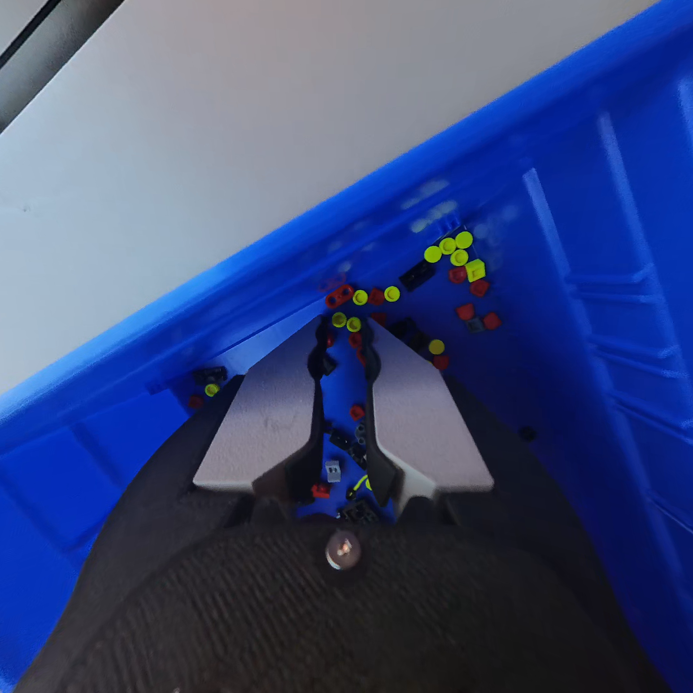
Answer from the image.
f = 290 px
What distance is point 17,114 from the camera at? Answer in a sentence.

The camera is separated from point 17,114 by 142 mm.

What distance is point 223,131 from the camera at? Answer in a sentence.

The camera is separated from point 223,131 by 140 mm.

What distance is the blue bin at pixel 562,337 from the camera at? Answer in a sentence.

The camera is separated from the blue bin at pixel 562,337 by 117 mm.

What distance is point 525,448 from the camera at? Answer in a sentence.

The camera is separated from point 525,448 by 71 mm.

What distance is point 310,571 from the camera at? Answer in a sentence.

The camera is separated from point 310,571 by 47 mm.

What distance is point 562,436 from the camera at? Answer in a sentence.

The camera is separated from point 562,436 by 155 mm.

